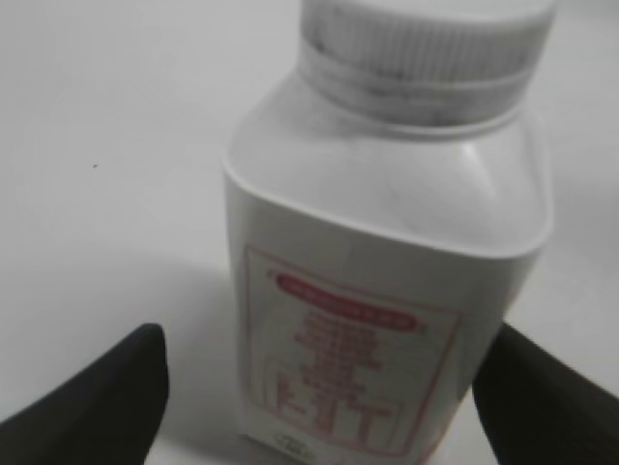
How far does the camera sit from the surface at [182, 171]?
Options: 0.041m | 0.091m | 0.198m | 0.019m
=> 0.198m
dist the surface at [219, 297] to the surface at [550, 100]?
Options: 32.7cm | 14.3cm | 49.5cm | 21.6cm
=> 21.6cm
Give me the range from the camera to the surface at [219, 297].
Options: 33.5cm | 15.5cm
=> 15.5cm
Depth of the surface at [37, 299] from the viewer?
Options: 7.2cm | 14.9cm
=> 14.9cm
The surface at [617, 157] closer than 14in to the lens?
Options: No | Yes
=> Yes
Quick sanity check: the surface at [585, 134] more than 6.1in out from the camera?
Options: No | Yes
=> Yes
